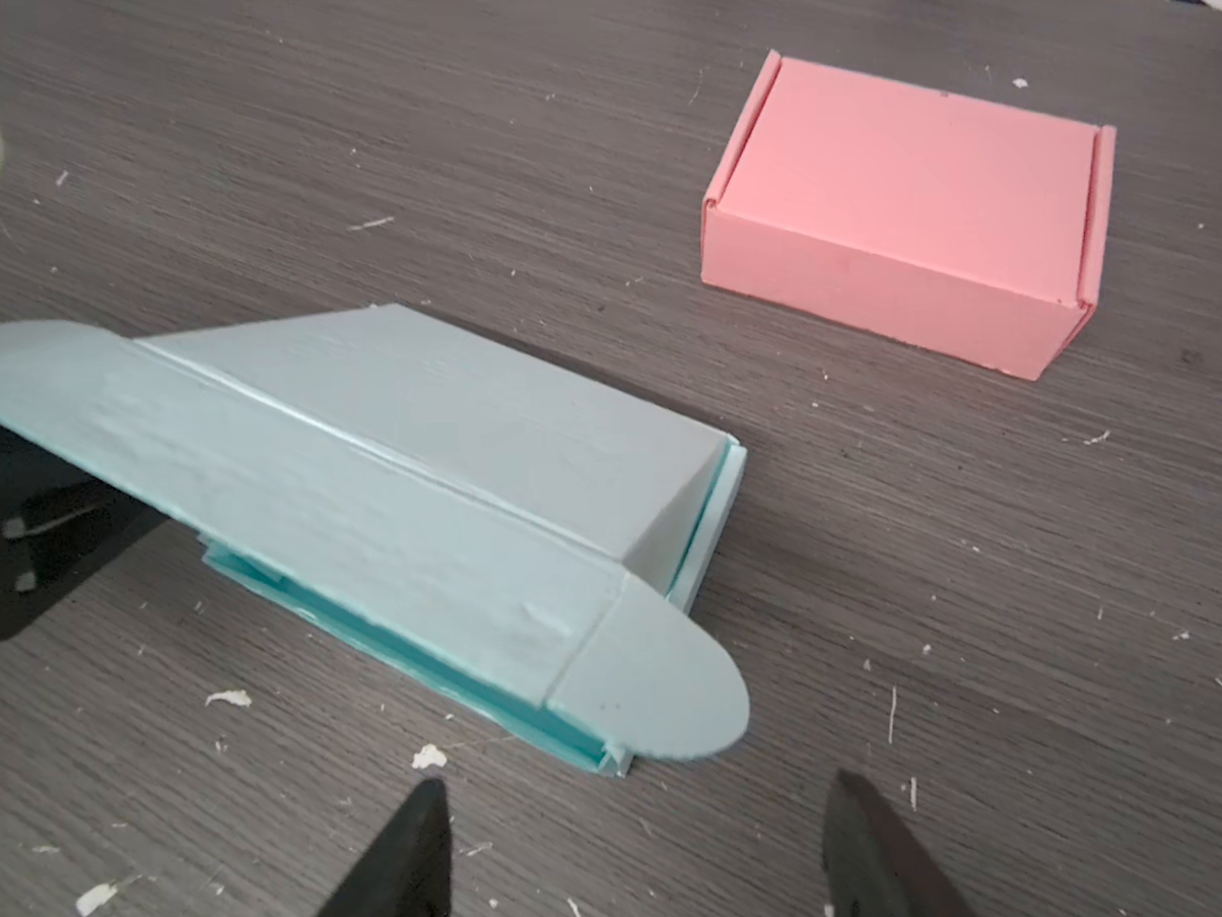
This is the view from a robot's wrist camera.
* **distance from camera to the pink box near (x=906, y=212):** 27 centimeters
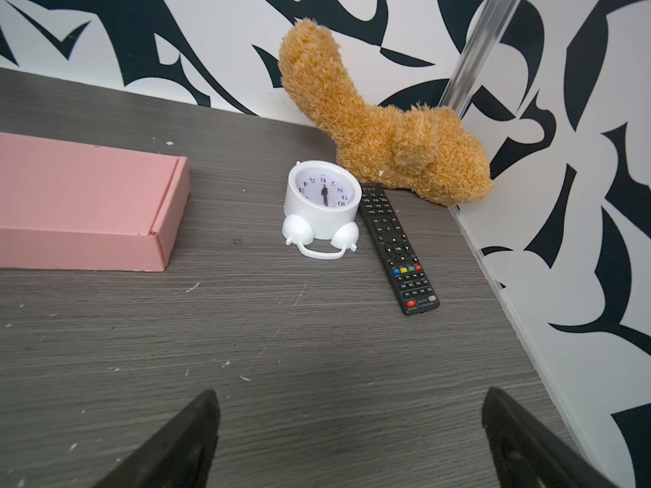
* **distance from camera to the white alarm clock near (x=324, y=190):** 33 centimeters
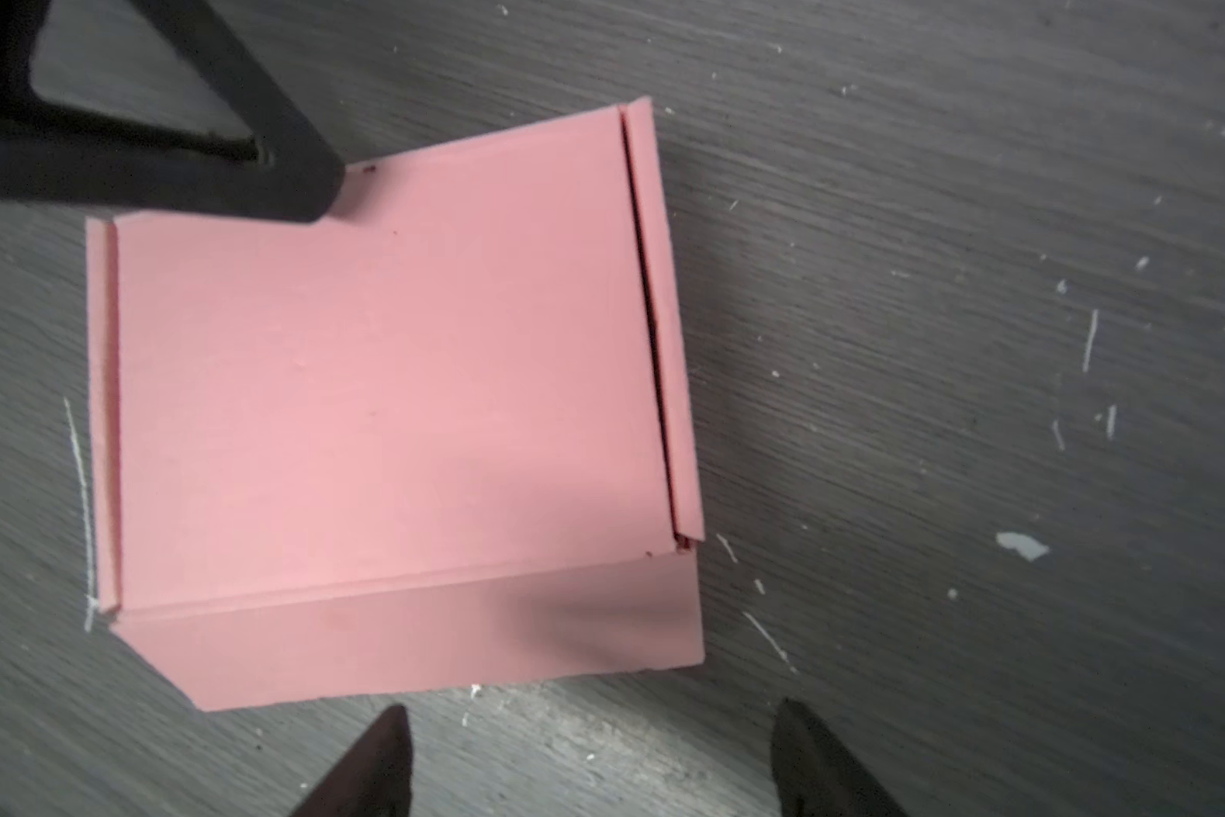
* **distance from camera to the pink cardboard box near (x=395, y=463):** 12 centimeters
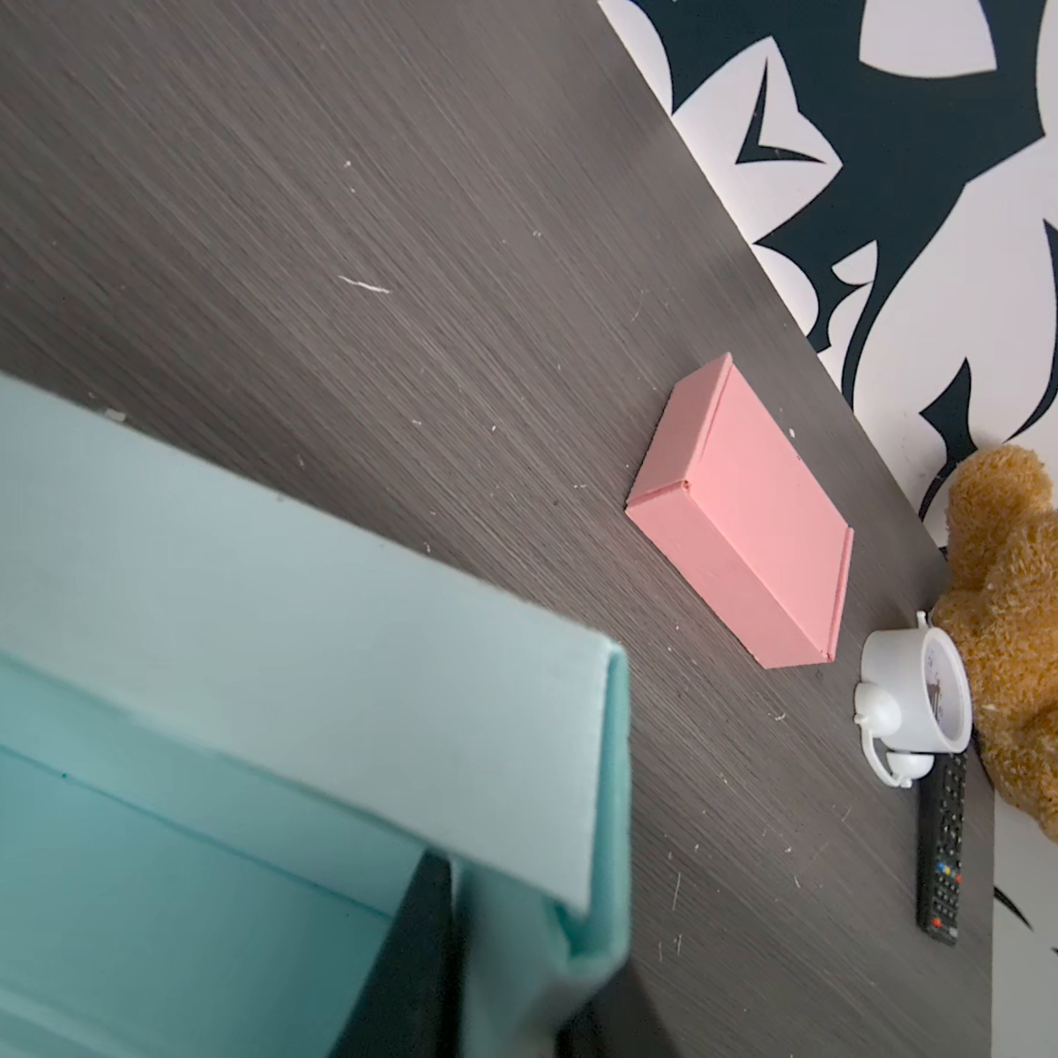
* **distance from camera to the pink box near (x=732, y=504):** 31 centimeters
